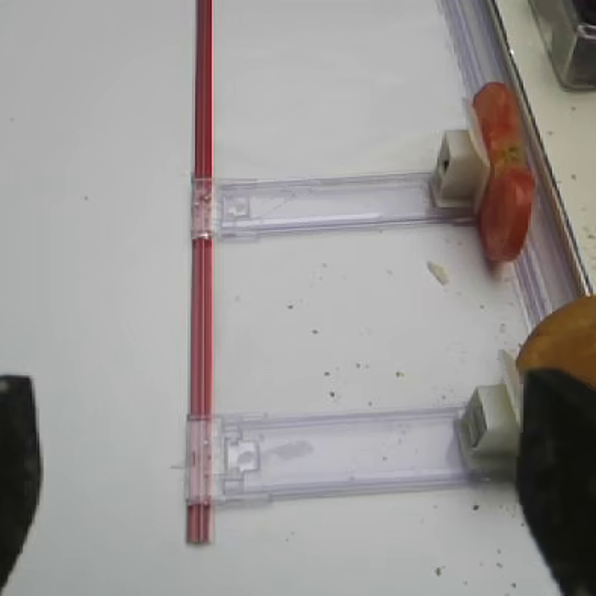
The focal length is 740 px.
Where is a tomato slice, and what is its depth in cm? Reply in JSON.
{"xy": [507, 203], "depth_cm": 35.1}
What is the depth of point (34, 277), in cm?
39.0
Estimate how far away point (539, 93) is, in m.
0.450
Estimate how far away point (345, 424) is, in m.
0.340
